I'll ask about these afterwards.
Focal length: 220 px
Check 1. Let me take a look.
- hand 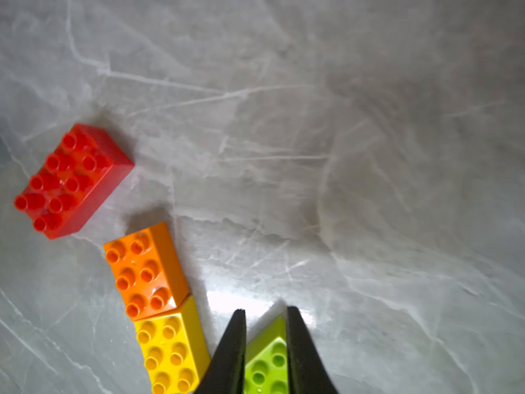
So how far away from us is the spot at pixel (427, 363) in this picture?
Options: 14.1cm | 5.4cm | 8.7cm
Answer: 14.1cm
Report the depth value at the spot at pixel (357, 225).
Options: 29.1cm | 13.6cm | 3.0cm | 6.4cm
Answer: 13.6cm
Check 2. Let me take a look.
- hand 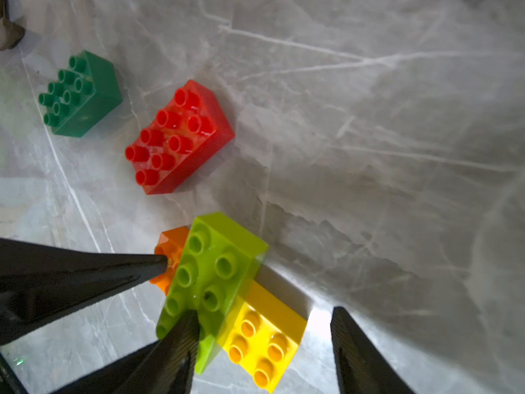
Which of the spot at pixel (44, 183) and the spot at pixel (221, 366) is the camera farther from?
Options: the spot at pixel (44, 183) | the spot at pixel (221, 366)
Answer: the spot at pixel (44, 183)
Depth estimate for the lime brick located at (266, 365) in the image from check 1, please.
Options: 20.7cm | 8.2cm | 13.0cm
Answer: 13.0cm
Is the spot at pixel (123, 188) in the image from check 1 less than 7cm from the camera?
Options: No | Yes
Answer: No
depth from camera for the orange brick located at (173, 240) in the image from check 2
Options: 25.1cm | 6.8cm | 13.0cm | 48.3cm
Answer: 13.0cm
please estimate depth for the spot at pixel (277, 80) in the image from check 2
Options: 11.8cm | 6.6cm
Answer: 11.8cm
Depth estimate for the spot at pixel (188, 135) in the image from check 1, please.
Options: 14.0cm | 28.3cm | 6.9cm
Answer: 14.0cm
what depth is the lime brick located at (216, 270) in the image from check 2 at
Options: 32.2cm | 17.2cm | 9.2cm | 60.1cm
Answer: 9.2cm
